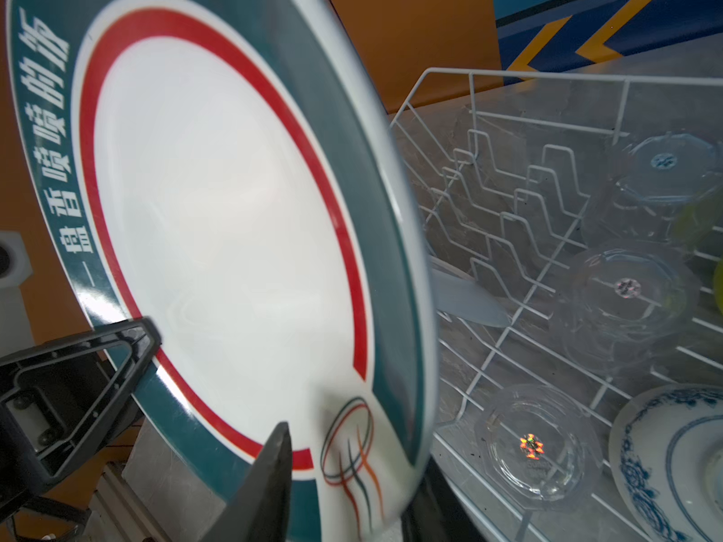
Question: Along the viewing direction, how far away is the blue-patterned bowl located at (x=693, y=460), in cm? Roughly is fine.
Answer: 20 centimetres.

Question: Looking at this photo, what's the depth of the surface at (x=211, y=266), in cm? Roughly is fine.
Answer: 12 centimetres.

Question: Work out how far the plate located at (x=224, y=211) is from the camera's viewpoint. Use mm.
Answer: 99 millimetres.

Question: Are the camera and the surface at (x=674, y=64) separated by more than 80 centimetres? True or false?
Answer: False.

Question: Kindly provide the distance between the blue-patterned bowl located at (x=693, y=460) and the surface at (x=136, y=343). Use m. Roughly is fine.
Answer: 0.32 metres.

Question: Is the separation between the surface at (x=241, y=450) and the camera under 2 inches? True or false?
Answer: False.

